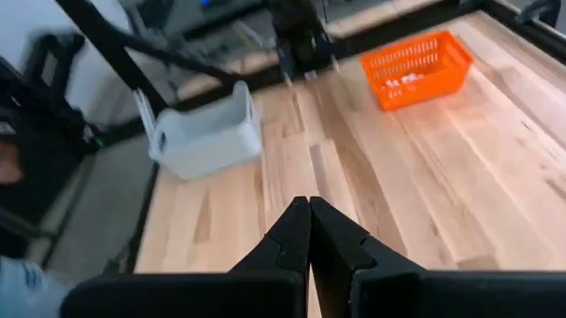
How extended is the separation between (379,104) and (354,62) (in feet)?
0.509

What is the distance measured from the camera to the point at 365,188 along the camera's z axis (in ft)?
1.420

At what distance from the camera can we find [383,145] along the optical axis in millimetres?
471

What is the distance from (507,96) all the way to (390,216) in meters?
0.267

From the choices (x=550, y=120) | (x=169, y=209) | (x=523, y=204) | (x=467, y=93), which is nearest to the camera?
(x=523, y=204)

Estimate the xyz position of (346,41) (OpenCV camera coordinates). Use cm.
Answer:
(14.3, -26.3, 67.3)

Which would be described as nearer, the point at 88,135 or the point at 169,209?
the point at 169,209

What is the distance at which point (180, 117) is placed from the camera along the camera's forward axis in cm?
62.4

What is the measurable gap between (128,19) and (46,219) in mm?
1612

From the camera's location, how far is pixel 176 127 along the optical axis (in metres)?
0.625

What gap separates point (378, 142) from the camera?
48.1 cm

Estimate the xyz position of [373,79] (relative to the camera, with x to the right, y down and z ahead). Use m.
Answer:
(0.162, -0.143, 0.541)

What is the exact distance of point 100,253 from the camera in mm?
1708

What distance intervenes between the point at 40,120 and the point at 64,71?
0.453ft

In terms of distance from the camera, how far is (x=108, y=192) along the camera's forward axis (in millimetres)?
2064

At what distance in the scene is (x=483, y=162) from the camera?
39.6 cm

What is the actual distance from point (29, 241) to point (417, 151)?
2402 mm

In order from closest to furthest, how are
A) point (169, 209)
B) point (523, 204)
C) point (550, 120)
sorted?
point (523, 204), point (550, 120), point (169, 209)

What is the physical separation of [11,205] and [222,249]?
214.1 cm

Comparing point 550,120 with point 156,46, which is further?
point 156,46

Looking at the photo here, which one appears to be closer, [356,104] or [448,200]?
[448,200]

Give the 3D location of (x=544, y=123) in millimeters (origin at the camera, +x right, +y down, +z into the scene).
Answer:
(352, -48, 401)

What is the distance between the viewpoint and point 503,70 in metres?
0.484
